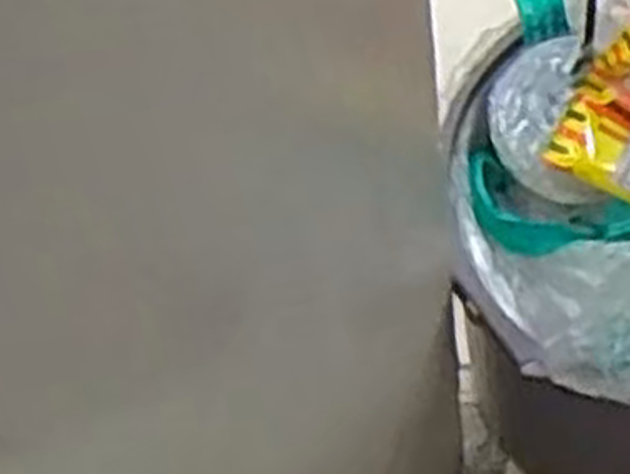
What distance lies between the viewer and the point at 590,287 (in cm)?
61.8

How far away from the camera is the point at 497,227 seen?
0.67 meters

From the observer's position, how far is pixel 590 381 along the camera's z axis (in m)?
0.57

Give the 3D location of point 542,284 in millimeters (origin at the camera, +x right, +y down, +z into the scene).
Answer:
(121, 26, 648)

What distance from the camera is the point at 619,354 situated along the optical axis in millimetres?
553

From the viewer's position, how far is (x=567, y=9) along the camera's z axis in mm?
688

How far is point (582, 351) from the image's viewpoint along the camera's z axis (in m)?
0.57

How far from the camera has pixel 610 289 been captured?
0.61 m

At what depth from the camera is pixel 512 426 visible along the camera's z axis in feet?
2.79

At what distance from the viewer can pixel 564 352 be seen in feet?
1.93
